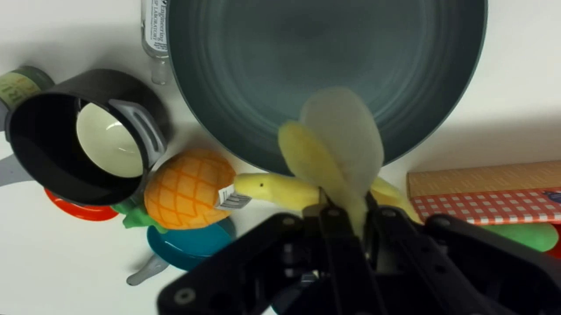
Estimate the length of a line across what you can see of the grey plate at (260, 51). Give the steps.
True size ≈ 25.2 cm
Edges: (179, 87), (465, 87)
Apparent size = 465 - 179 = 286 px
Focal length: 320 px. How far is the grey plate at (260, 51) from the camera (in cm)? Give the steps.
Distance from the camera = focal length × true size / apparent size = 320 × 25.2 / 286 = 28.2 cm
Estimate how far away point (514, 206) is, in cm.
26.4
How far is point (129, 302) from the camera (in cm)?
58.5
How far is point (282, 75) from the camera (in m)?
0.310
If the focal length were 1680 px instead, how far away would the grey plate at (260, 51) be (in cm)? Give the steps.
Distance from the camera = focal length × true size / apparent size = 1680 × 25.2 / 286 = 148.0 cm
